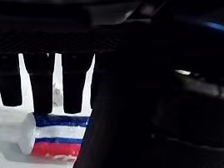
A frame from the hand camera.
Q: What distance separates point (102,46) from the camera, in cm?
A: 7.4
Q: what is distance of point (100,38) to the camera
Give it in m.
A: 0.068
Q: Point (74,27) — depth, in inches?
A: 2.3
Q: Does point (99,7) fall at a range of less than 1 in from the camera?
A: No.
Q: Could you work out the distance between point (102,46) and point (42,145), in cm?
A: 14.2
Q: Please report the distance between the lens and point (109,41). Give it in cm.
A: 7.0
